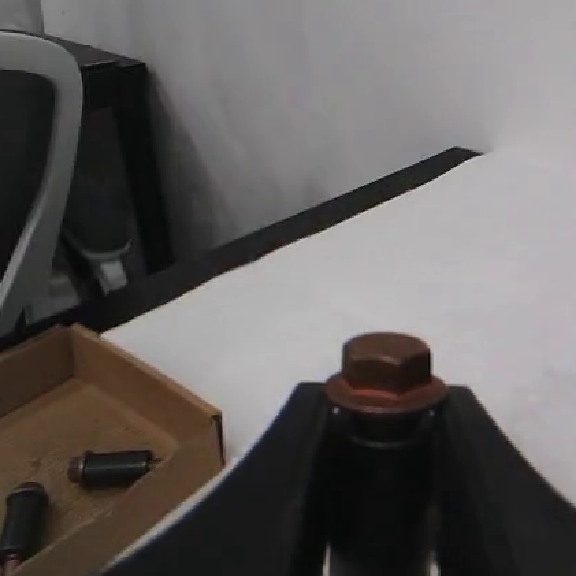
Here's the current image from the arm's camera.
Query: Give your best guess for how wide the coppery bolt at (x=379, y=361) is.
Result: ~1.5 cm
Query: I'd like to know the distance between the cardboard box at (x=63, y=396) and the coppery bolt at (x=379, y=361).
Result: ~41.7 cm
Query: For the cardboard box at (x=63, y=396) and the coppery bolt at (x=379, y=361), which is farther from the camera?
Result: the cardboard box
